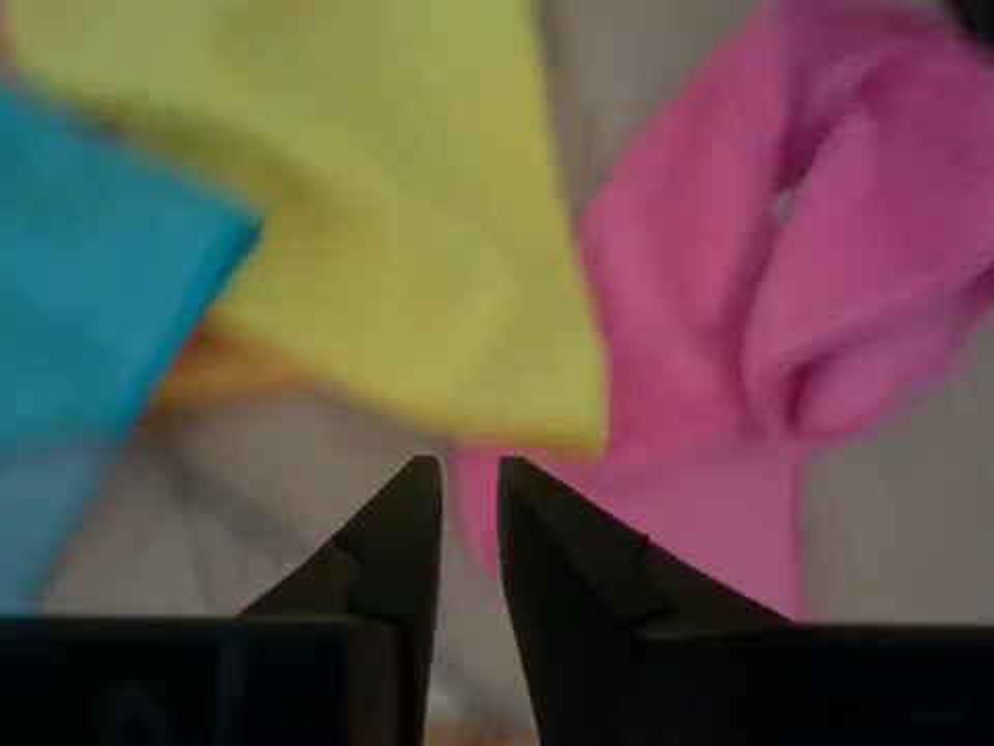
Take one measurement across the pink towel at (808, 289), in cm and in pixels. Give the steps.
Actual span: about 12.3 cm
Edge pixels: (618, 165), (940, 375)
Span in the image = sqrt((940 - 618)^2 + (375 - 165)^2) = 384 px
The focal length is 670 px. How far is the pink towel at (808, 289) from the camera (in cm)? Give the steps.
Depth = focal length * actual span / span in the image = 670 * 12.3 / 384 = 21.5 cm
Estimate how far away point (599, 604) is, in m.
0.064
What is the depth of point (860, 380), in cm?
19.9
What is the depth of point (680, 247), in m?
0.223
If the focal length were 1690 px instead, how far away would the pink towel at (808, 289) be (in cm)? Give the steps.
Depth = focal length * actual span / span in the image = 1690 * 12.3 / 384 = 54.1 cm
